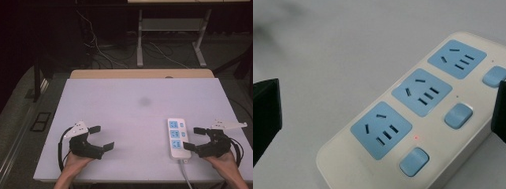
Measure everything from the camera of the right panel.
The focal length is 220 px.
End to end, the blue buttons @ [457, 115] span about 0.018 m.
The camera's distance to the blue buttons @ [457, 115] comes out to 0.144 m.
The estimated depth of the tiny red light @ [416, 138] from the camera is 0.143 m.
